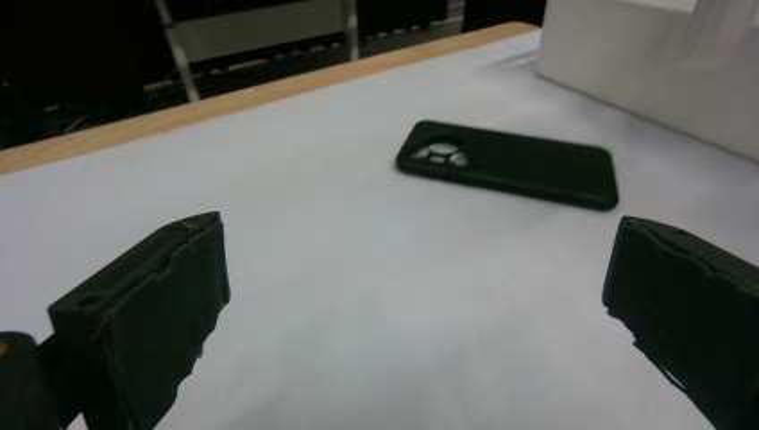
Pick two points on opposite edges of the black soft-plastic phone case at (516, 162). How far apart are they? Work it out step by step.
True size ~ 16.1 cm
Endpoints: (405, 142), (614, 181)
Apparent size = sqrt((614 - 405)**2 + (181 - 142)**2) = 213 px
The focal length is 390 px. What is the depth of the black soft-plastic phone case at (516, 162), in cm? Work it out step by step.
Depth = focal length * true size / apparent size = 390 * 16.1 / 213 = 29.5 cm
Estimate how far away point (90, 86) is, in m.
1.50
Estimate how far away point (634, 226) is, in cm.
8.1
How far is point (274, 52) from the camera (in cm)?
206.0
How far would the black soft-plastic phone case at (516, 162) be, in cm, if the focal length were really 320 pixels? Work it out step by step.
Depth = focal length * true size / apparent size = 320 * 16.1 / 213 = 24.2 cm
